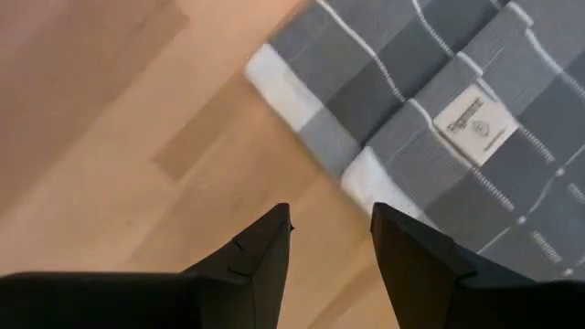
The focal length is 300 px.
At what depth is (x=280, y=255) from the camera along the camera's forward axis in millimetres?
84

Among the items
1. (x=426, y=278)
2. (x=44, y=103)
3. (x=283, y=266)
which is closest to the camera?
(x=426, y=278)

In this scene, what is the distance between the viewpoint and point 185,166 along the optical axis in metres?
0.133

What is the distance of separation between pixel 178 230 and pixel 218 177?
0.030m

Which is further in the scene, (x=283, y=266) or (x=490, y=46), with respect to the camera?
(x=490, y=46)

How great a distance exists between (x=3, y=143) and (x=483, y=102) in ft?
0.716

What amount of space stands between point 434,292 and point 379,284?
82mm

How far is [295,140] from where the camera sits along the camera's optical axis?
5.33 inches

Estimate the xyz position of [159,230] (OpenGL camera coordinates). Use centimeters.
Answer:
(-6.1, -2.9, -13.3)

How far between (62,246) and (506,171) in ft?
0.685

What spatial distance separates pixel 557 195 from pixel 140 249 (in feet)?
0.655

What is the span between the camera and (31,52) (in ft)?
0.419

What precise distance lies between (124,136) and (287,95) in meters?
0.075

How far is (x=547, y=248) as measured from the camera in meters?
0.143

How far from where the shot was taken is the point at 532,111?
0.141m

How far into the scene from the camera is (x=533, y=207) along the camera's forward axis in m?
0.143

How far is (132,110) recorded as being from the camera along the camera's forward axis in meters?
0.131

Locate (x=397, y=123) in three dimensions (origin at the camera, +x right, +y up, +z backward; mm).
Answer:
(48, 20, -138)

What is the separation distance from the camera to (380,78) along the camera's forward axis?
0.137 metres

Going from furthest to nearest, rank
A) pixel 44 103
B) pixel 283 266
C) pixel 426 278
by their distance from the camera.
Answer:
1. pixel 44 103
2. pixel 283 266
3. pixel 426 278

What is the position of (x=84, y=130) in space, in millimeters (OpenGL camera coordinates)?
(-93, 17, -130)

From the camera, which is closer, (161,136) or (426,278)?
(426,278)

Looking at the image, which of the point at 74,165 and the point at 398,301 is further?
the point at 74,165
